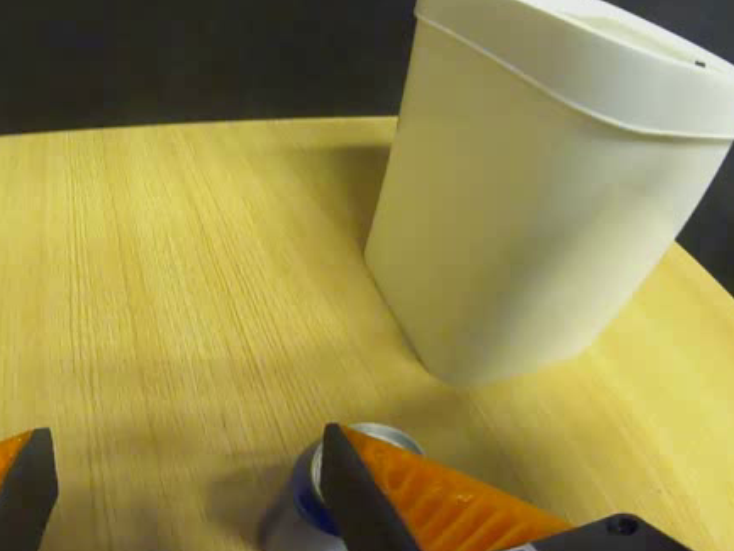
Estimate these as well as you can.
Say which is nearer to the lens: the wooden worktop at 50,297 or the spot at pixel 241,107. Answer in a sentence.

Comparing the wooden worktop at 50,297 with the spot at pixel 241,107, the nearer to the camera is the wooden worktop at 50,297.

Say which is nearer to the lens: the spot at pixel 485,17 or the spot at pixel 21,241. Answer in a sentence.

Comparing the spot at pixel 485,17 with the spot at pixel 21,241, the nearer to the camera is the spot at pixel 485,17.

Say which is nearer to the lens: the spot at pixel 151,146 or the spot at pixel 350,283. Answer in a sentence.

Comparing the spot at pixel 151,146 with the spot at pixel 350,283, the nearer to the camera is the spot at pixel 350,283.

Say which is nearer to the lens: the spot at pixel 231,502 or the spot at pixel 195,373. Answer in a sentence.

Comparing the spot at pixel 231,502 with the spot at pixel 195,373, the nearer to the camera is the spot at pixel 231,502.

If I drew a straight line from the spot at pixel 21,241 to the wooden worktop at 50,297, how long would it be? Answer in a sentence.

The direct distance between the spot at pixel 21,241 and the wooden worktop at 50,297 works out to 8 centimeters.

